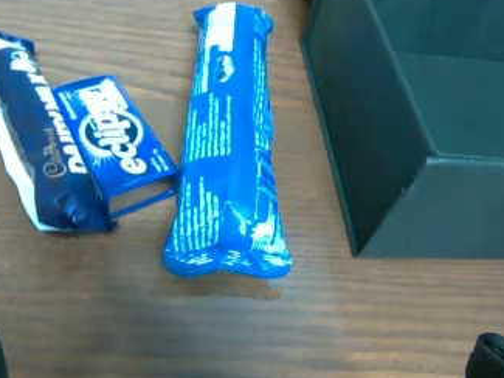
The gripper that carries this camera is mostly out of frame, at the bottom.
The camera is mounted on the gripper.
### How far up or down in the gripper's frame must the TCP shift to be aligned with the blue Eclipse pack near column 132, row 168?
down by 1.1 in

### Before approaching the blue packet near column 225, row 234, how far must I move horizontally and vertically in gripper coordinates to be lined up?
left by 0.1 in / down by 1.8 in

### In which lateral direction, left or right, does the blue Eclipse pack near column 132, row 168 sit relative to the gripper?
left

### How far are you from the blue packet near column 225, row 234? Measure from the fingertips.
5.0 in

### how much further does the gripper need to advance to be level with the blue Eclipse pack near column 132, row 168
5.9 in

